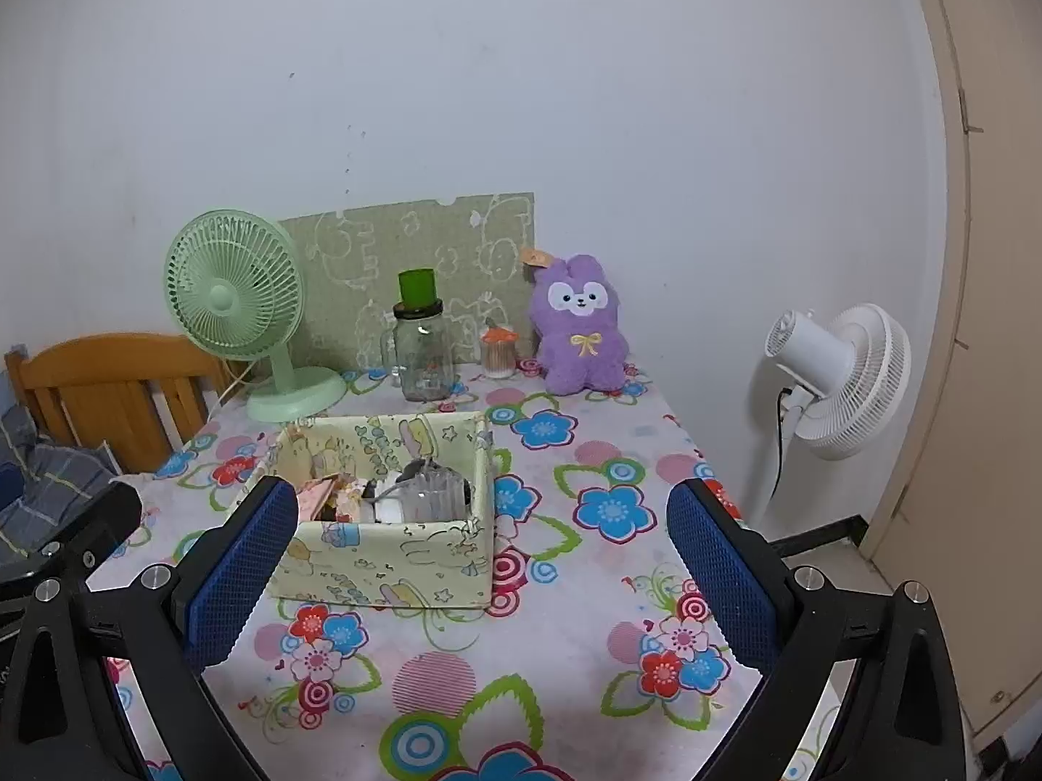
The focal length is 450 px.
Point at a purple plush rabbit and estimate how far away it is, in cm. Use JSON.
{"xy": [583, 349], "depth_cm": 62.2}
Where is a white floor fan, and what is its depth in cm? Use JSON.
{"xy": [849, 369], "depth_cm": 56.1}
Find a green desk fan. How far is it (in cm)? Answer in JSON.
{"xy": [232, 271], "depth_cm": 49.9}
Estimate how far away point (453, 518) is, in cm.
35.3
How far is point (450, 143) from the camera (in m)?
0.655
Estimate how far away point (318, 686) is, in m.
0.239
